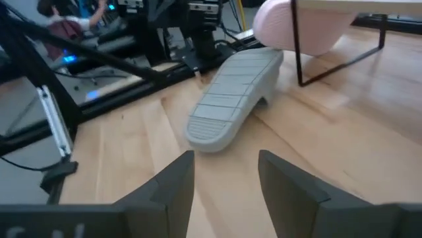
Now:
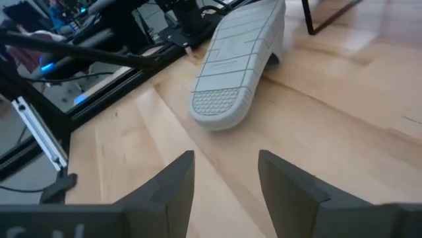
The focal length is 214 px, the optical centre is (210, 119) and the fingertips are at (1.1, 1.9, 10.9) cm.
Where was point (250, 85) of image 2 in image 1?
[236, 121]
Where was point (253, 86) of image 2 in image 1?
[239, 121]
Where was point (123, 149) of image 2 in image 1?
[123, 150]
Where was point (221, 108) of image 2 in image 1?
[210, 134]
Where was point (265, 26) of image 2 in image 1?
[260, 74]
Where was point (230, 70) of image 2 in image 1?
[224, 104]
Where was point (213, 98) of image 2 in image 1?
[205, 125]
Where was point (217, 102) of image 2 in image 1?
[207, 129]
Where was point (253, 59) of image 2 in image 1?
[244, 100]
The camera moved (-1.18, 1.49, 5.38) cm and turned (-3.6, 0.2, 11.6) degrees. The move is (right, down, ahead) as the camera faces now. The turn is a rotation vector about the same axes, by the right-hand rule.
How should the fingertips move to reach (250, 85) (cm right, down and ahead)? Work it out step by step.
Same point in image 1: (236, 121)
Lens distortion: small
Without the rotation = (236, 121) rotated by (3.6, -0.2, -11.6) degrees = (234, 102)
Shift in y = 102 - 85 = 17 px
Pixels from centre = 102 - 119 = -17 px
Depth = (focal length * move down - pixels from centre * move ahead) / shift = (214 * 1.49 - (-17) * 5.38) / 17 = (318.86 - (-91.46)) / 17 = 410.32 / 17 = 24.1 cm
Right of the camera = (x - centre x) * depth / focal length = (250 - 210) * 24.1 / 214 = 4.5 cm
Down from the camera = (y - centre y) * depth / focal length = (85 - 119) * 24.1 / 214 = -3.8 cm
From the fingertips = (right, down, depth) - fingertips = (4.5, -3.8, 24.1) - (1.1, 1.9, 10.9) = (3.4, -5.7, 13.2) cm
If I closed now, would that point be between the fingertips? no
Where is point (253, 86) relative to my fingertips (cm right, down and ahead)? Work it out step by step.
Same point in image 1: (239, 121)
Lens distortion: small
Without the rotation = (239, 121) rotated by (3.6, -0.2, -11.6) degrees = (237, 102)
Shift in x = 237 - 253 = -16 px
Pixels from centre = 237 - 210 = 27 px
Depth = (focal length * move right - pixels from centre * move ahead) / shift = (214 * (-1.18) - 27 * 5.38) / (-16) = (-252.52 - 145.26) / (-16) = -397.78 / (-16) = 24.9 cm
Right of the camera = (x - centre x) * depth / focal length = (253 - 210) * 24.9 / 214 = 5.0 cm
Down from the camera = (y - centre y) * depth / focal length = (86 - 119) * 24.9 / 214 = -3.8 cm
From the fingertips = (right, down, depth) - fingertips = (5.0, -3.8, 24.9) - (1.1, 1.9, 10.9) = (3.9, -5.7, 14.0) cm
If I closed now, would that point be between the fingertips? no
